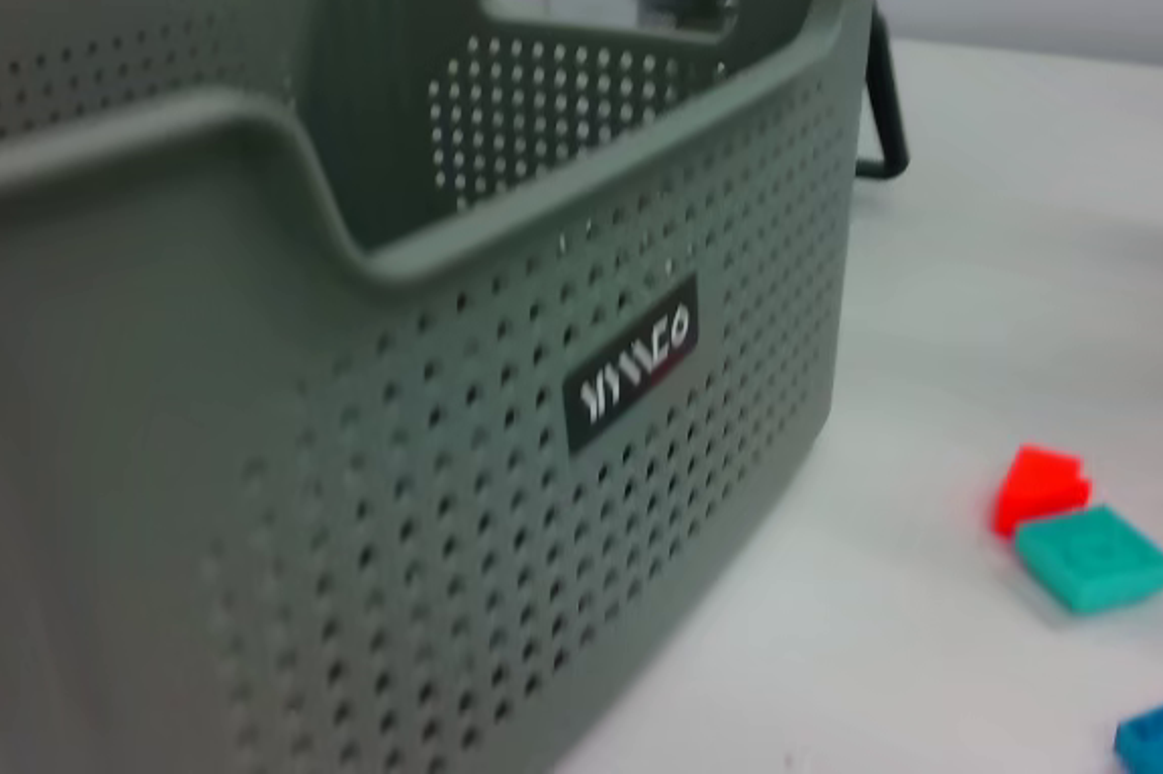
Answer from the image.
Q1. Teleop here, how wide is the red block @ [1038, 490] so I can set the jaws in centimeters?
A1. 2.4 cm.

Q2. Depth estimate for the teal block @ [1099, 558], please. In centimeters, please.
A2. 35.9 cm.

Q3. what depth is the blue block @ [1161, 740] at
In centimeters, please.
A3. 29.6 cm.

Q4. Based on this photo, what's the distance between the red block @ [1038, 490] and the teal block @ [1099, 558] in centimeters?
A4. 3.1 cm.

